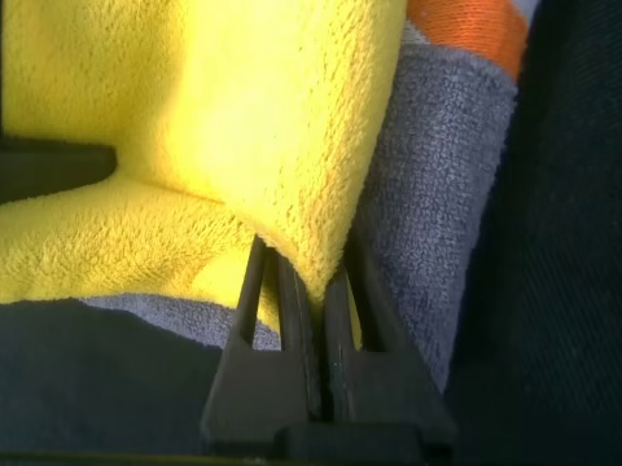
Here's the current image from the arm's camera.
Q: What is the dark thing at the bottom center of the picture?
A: The gripper's jaws
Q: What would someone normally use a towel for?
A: A towel is normally used for drying or wiping things.
Q: Estimate the distance between the camera and the yellow towel @ 222,105. Reply in plain English.
A: 126 mm, roughly.
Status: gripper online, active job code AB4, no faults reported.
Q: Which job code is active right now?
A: The active job code is AB4.
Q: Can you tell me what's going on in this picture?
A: A dark gripper at the bottom of the view is closed around part of a fluffy yellow cloth and seems to be pinching it. Behind it lies a grey fabric with an orange patch near the top right. The surroundings are dark, with a black textured area along the right side.
Q: Depth reading at the grey towel @ 428,143? Reply in plain English.
A: Looks like 121 mm.
